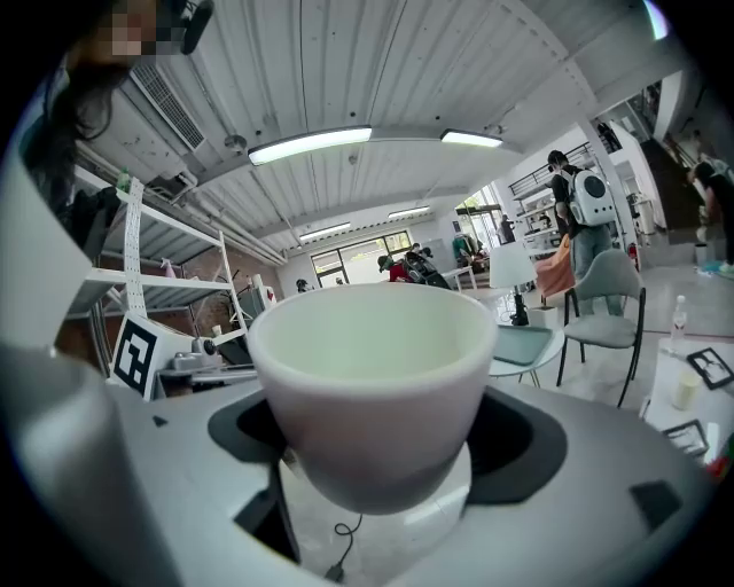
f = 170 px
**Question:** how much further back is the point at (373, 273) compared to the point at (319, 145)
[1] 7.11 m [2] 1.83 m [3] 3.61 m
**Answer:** [3]

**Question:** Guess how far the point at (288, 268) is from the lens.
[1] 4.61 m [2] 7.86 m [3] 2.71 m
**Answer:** [1]

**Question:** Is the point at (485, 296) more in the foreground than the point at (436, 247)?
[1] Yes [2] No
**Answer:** [1]

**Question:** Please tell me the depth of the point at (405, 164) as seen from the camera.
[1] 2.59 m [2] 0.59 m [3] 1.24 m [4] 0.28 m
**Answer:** [1]

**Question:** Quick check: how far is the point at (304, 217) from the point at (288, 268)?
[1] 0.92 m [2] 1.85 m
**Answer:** [2]

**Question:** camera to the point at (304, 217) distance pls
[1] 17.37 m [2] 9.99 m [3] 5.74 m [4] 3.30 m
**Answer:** [4]

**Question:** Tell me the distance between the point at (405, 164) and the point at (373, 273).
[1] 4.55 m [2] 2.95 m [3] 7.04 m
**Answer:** [2]

